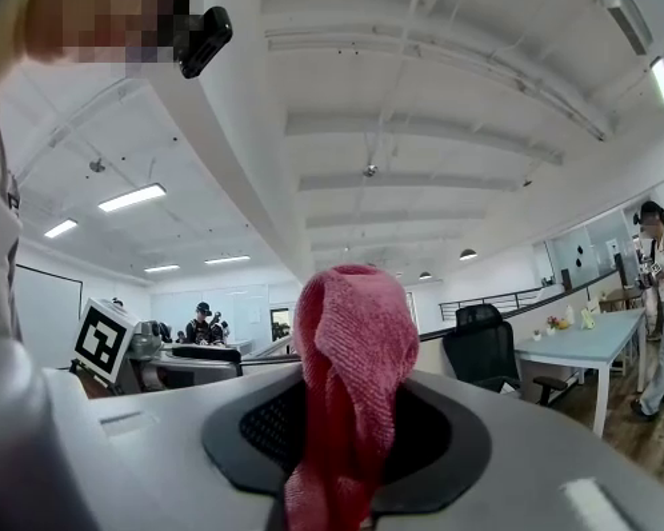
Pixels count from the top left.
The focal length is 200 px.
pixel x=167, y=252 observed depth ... 17.9 ft
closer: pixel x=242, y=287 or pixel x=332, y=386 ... pixel x=332, y=386
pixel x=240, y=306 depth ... 18.9 ft
